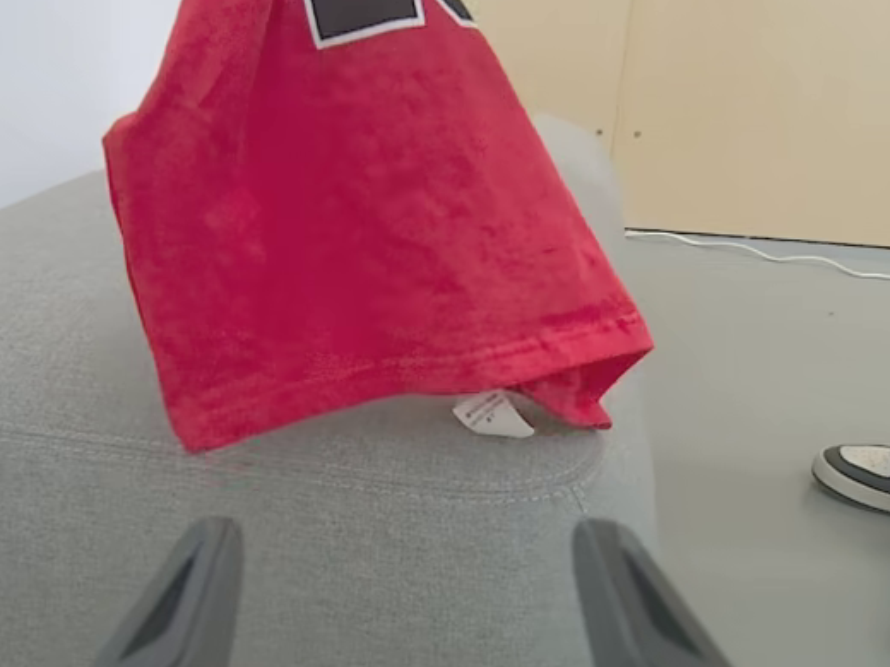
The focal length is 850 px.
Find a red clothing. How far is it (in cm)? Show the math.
Pixel: (367, 264)
Edges: (133, 292), (508, 83)
Size in the image = sqrt((508 - 133)**2 + (292 - 83)**2) = 429 px
Actual size ~ 16.4 cm
Distance from the camera = focal length * actual size / size in the image = 850 * 16.4 / 429 = 32.5 cm
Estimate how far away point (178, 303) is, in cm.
33.2
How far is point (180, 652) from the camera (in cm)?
8.1
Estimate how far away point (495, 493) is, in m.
0.377
